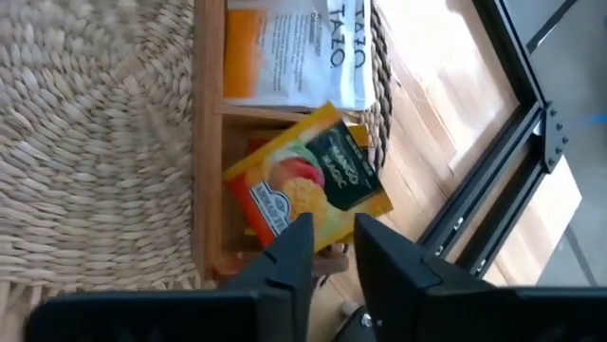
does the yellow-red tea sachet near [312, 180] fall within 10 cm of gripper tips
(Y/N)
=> Y
